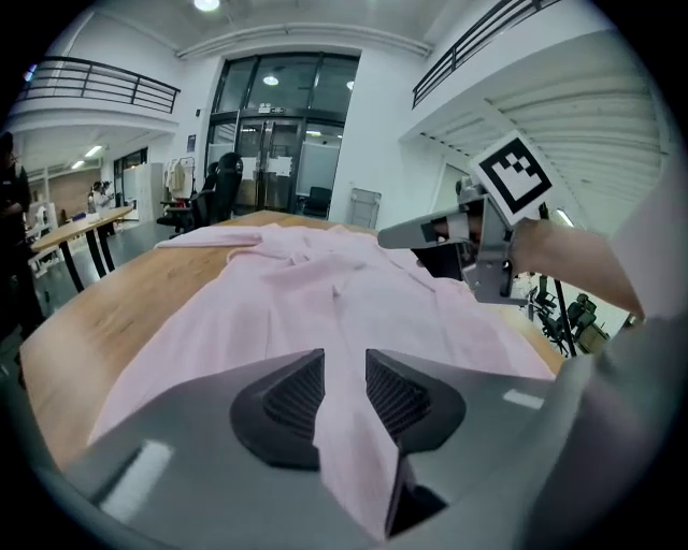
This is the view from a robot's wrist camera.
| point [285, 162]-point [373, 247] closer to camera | point [373, 247] |
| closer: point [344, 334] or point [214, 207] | point [344, 334] |
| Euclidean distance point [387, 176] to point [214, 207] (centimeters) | 331.7 |
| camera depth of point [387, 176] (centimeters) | 317.8 |
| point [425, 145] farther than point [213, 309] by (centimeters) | 265.5 |
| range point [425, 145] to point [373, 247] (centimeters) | 396.9 |
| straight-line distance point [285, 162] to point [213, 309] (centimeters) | 420.7 |
